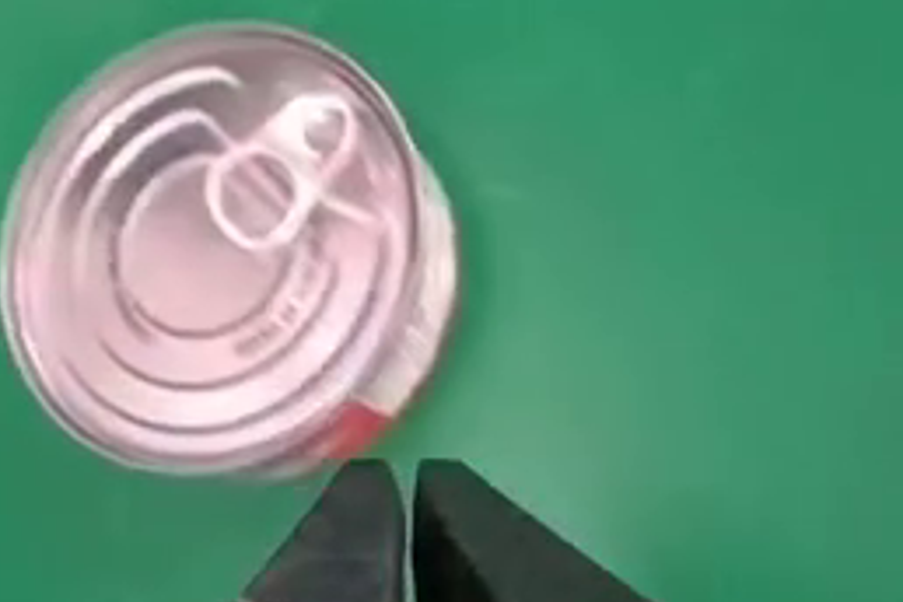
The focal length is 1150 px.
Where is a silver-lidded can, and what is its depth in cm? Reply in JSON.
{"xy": [232, 278], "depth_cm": 20.8}
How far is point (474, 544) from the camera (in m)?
0.085
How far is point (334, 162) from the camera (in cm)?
20.5
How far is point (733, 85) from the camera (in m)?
0.214
